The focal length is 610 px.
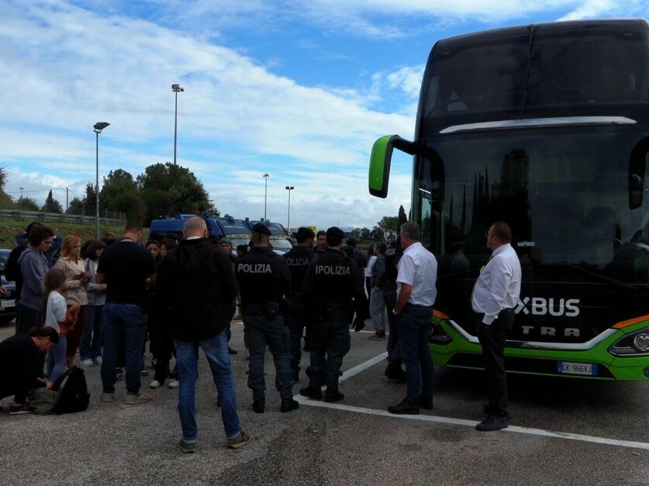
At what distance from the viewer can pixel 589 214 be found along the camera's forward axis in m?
5.62

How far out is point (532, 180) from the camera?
585 centimetres

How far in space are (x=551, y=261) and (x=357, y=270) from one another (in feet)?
5.97

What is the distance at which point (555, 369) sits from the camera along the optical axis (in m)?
5.57

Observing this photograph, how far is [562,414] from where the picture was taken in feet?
19.2

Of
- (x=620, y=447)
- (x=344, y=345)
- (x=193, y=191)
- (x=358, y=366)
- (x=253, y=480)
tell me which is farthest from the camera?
(x=193, y=191)

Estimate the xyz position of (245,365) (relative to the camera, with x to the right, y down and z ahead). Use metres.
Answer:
(-1.04, 1.61, 8.06)

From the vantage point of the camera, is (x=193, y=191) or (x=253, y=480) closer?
(x=253, y=480)

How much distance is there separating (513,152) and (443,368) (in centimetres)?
328

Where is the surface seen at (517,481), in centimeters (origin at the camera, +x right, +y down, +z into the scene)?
(131, 162, 416)

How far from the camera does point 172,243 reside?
310 inches

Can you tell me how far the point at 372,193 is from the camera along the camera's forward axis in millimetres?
5990

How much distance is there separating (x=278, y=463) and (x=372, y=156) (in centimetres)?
299

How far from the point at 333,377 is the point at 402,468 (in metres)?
1.86

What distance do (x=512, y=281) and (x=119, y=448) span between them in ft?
11.5

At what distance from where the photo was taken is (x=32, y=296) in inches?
263

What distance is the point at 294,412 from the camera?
580 centimetres

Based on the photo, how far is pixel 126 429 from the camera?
528cm

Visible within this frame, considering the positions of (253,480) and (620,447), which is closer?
(253,480)

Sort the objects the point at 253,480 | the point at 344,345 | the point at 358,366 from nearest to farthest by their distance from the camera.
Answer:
the point at 253,480 < the point at 344,345 < the point at 358,366

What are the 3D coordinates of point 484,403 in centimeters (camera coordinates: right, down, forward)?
(164, 165, 629)

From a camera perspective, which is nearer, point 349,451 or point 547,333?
point 349,451

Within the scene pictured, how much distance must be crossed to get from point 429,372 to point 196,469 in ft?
8.40
